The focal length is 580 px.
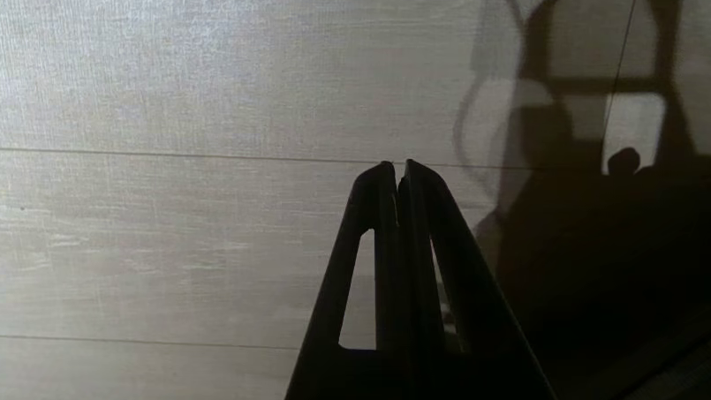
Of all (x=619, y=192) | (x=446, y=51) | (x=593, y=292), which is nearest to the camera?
(x=446, y=51)

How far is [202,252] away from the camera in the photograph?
0.516 metres

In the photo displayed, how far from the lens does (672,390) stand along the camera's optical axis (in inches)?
12.52

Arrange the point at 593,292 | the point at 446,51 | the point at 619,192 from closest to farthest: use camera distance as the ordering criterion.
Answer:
the point at 446,51 → the point at 619,192 → the point at 593,292

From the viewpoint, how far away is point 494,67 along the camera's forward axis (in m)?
0.450

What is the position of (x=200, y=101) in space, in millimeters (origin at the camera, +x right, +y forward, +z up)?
(-125, 460, 80)

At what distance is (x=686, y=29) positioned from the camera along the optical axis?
0.437m

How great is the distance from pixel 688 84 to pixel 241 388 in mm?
488

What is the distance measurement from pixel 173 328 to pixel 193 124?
20.9 centimetres

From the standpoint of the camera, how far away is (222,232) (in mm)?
508

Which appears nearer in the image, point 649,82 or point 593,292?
point 649,82

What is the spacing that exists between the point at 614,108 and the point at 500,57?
10.2 centimetres

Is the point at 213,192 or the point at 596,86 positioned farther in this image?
the point at 213,192

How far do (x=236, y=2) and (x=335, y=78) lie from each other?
9.3 cm

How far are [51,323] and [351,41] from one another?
39.6cm

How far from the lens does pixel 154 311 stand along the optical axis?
0.543 m

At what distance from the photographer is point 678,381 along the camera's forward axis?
319 millimetres

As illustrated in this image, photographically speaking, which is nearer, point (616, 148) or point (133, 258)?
point (616, 148)

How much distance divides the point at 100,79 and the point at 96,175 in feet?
0.273

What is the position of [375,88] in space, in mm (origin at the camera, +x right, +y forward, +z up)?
(15, 457, 88)

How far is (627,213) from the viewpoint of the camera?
0.499 m

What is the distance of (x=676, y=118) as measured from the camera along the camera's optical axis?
0.465m

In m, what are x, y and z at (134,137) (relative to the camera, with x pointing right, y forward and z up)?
(-0.183, 0.473, 0.052)
